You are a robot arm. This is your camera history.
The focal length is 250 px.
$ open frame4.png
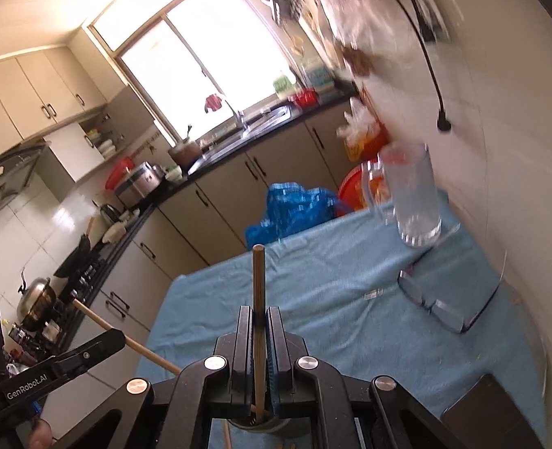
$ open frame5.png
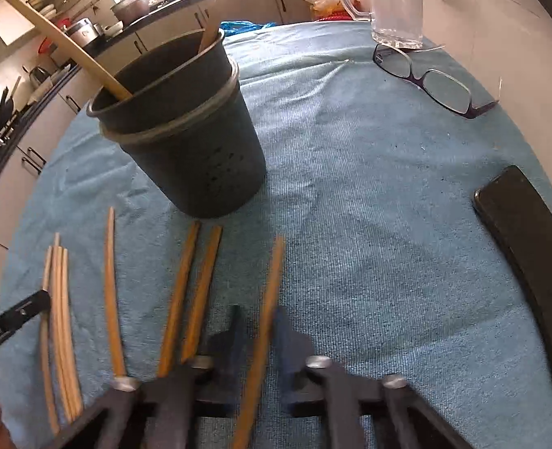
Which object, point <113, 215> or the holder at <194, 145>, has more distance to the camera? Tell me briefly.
It's point <113, 215>.

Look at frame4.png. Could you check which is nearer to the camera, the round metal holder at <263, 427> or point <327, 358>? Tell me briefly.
It looks like the round metal holder at <263, 427> is nearer.

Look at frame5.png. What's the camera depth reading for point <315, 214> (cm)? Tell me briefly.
15.0 cm.

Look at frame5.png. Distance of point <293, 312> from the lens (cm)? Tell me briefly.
Looks like 12.5 cm.

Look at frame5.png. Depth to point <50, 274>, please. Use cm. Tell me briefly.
17.4 cm or so.

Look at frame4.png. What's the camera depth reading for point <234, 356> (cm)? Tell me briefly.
8.0 cm.

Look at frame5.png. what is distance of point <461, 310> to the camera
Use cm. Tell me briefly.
That's 10.4 cm.

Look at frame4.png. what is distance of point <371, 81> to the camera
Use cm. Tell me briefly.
Approximately 82.3 cm.

